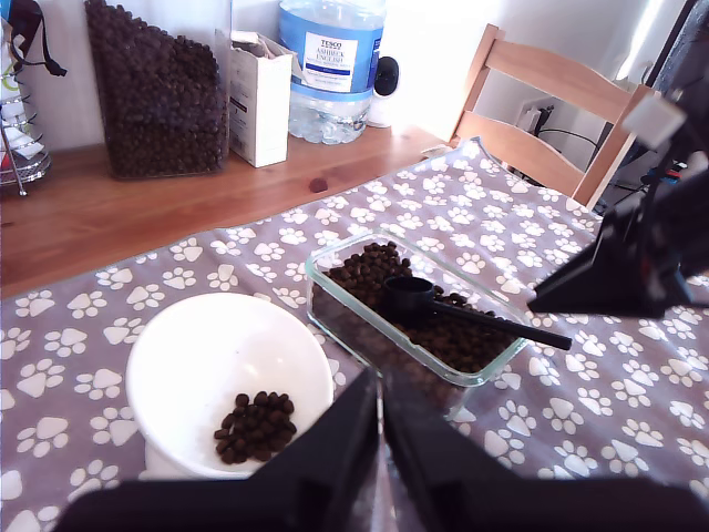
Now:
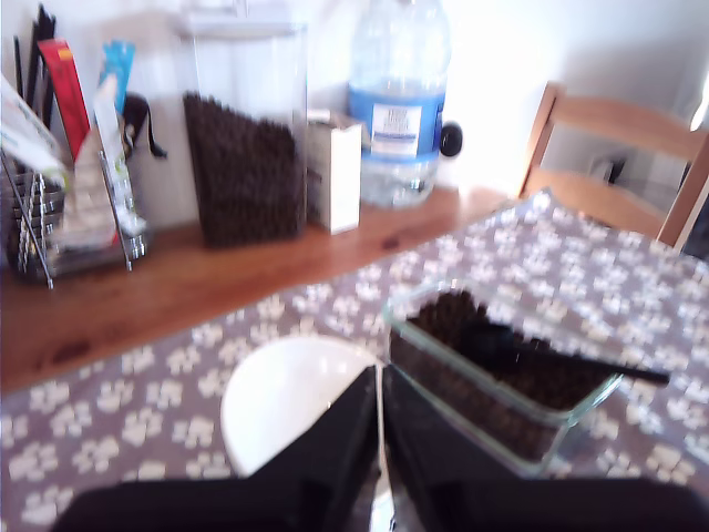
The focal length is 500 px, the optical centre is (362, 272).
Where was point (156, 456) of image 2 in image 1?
[57, 408]
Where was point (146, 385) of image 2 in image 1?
[45, 330]
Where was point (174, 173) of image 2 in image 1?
[75, 90]
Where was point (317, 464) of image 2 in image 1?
on the gripper
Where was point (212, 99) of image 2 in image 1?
[120, 9]
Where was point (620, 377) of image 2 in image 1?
[528, 340]
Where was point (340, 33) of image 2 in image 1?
out of view
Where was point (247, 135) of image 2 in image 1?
[161, 54]
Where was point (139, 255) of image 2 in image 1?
[35, 182]
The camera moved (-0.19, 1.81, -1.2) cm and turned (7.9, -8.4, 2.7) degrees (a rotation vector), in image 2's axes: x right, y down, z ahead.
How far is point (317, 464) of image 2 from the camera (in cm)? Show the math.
Match in image 1: it moves with the camera, so can't triangulate
Depth by eye ≈ 8.3 cm
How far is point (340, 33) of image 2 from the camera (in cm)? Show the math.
Match in image 1: out of view, so can't triangulate
Depth by eye ≈ 75.7 cm
